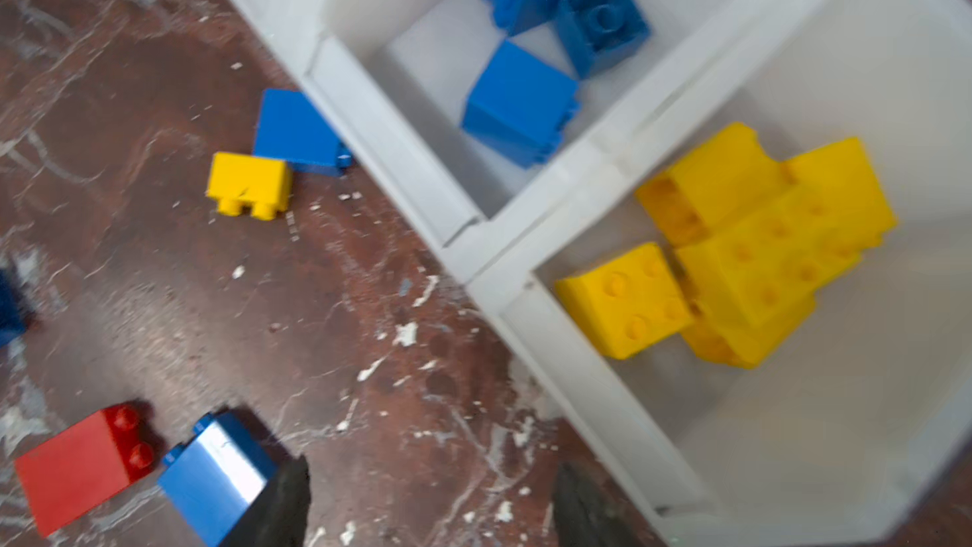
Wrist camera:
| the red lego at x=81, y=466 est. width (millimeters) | 31 |
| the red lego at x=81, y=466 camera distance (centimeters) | 18.1 |
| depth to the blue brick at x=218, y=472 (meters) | 0.181 |
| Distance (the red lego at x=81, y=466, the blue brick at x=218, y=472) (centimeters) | 5.6 |
